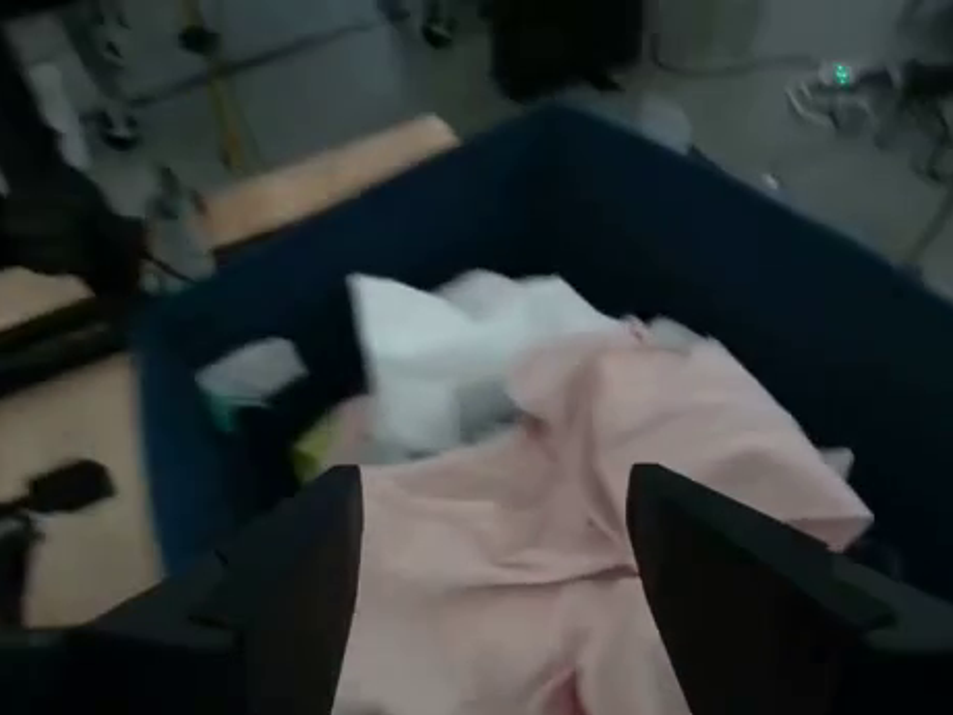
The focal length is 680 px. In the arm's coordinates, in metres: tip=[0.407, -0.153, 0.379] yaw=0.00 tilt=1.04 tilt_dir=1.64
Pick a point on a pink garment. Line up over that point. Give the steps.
Pink garment: pixel (506, 653)
Where the gripper would land: (512, 710)
Error right in the image ≈ -0.001 m
Error up in the image ≈ 0.017 m
Image right, in the arm's axes = (cos(yaw), sin(yaw)) = (cos(0.00), sin(0.00)) = (1.000, 0.000)
Image up, in the arm's axes = (-sin(yaw), cos(yaw)) = (0.000, 1.000)
Move = error right × image right + error up × image up = -0.001 × (1.000, 0.000) + 0.017 × (0.000, 1.000) = (-0.001, 0.017) m
Target = tip + move = (0.407, -0.153) + (-0.001, 0.017) = (0.406, -0.136) m
Distance to move = √((-0.001)² + 0.017²) = 0.017 m
Already lined up (within 0.02 m)? 0.017 < 0.02, so yes
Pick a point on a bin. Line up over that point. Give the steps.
Bin: pixel (558, 197)
Where the gripper would land: (512, 710)
Error right in the image ≈ 0.046 m
Error up in the image ≈ 0.267 m
Image right, in the arm's axes = (cos(yaw), sin(yaw)) = (cos(0.00), sin(0.00)) = (1.000, 0.000)
Image up, in the arm's axes = (-sin(yaw), cos(yaw)) = (0.000, 1.000)
Move = error right × image right + error up × image up = 0.046 × (1.000, 0.000) + 0.267 × (0.000, 1.000) = (0.046, 0.267) m
Target = tip + move = (0.407, -0.153) + (0.046, 0.267) = (0.453, 0.114) m
Distance to move = √(0.046² + 0.267²) = 0.271 m
Already lined up (within 0.02 m)? 0.271 ≥ 0.02, so no
